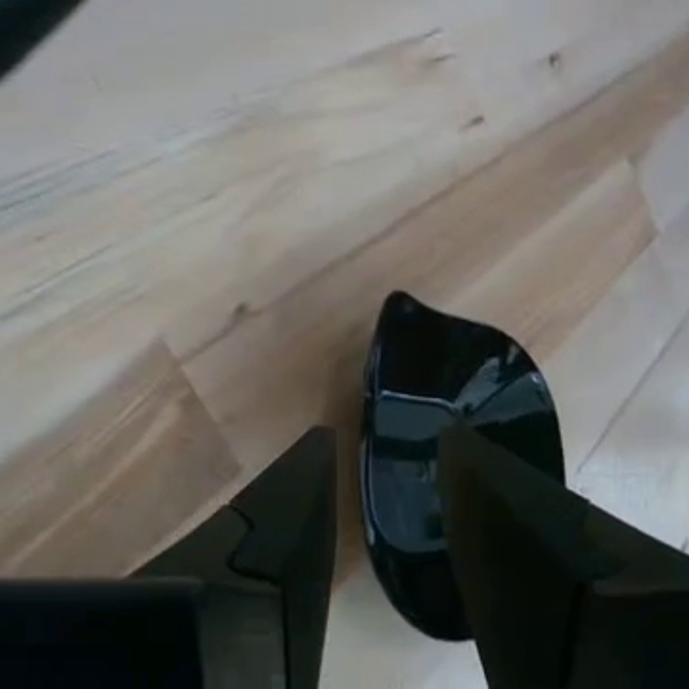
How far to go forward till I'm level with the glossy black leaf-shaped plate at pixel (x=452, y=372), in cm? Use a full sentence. The approach-axis offset between the TCP and the glossy black leaf-shaped plate at pixel (x=452, y=372) is 7.1 cm.
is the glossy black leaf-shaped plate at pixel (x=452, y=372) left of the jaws nope
